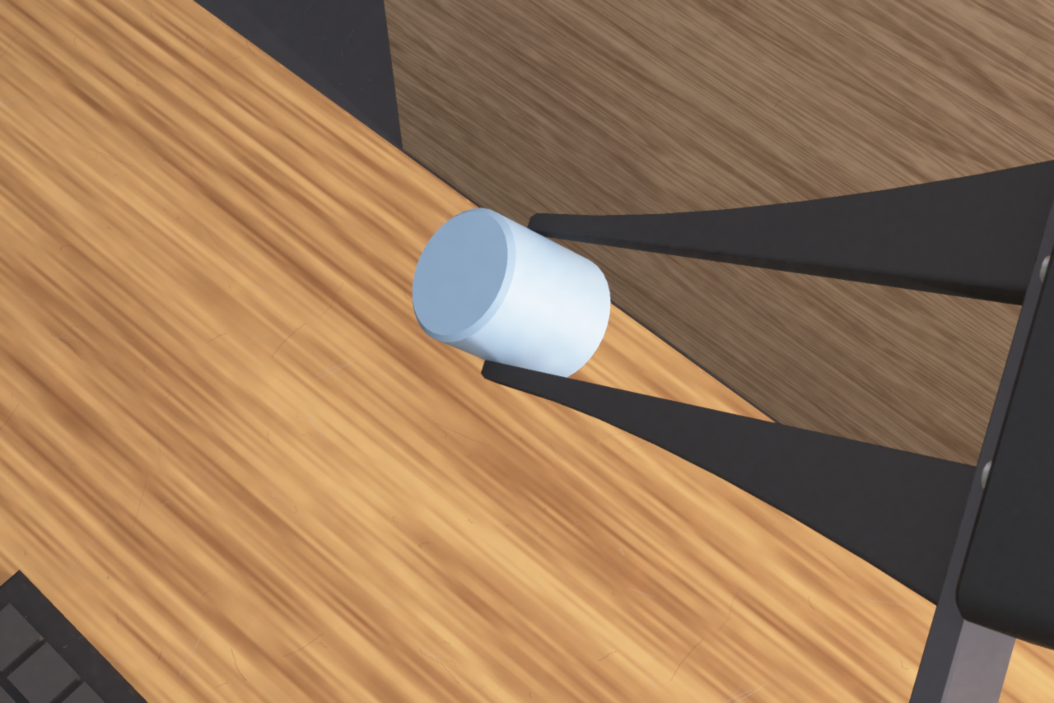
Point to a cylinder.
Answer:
[510,295]

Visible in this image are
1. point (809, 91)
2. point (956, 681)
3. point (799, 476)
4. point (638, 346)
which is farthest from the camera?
point (809, 91)

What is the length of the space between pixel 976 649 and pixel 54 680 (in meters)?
0.337

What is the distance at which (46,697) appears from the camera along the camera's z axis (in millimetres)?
501

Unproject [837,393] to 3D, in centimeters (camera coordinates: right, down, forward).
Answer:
(23.0, 3.1, 119.1)

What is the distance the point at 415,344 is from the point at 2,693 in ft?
0.601

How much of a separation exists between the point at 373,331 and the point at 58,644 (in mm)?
155

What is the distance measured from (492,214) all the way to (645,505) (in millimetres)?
232

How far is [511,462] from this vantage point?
21.97 inches

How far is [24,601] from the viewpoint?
1.706ft

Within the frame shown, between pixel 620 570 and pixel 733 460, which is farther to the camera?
pixel 620 570

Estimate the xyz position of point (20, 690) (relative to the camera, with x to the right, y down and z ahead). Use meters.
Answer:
(-0.159, 0.106, 0.503)

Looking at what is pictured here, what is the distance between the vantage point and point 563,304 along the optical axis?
1.119ft

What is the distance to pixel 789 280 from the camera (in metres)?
1.126

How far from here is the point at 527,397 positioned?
570 mm

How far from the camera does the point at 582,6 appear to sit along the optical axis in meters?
1.066

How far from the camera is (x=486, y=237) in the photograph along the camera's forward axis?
33.7 centimetres
